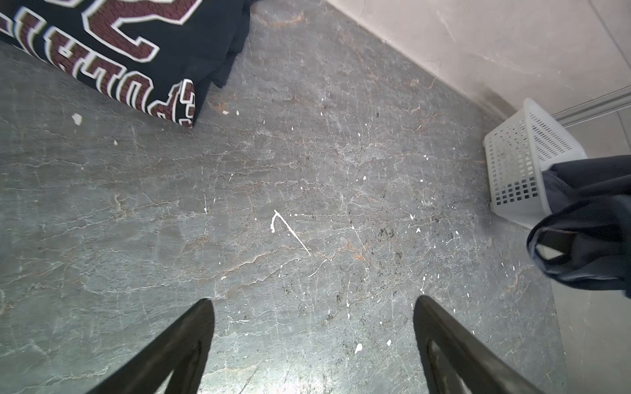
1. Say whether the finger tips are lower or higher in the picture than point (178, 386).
In the picture, the finger tips appear higher than point (178, 386).
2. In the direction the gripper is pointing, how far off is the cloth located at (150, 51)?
19.5 centimeters from the fingertips.
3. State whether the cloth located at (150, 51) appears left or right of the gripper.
Confirmed: left.
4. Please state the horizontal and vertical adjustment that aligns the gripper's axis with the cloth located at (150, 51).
It's 16.1 centimeters left and 10.5 centimeters up.
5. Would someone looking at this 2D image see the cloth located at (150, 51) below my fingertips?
No.
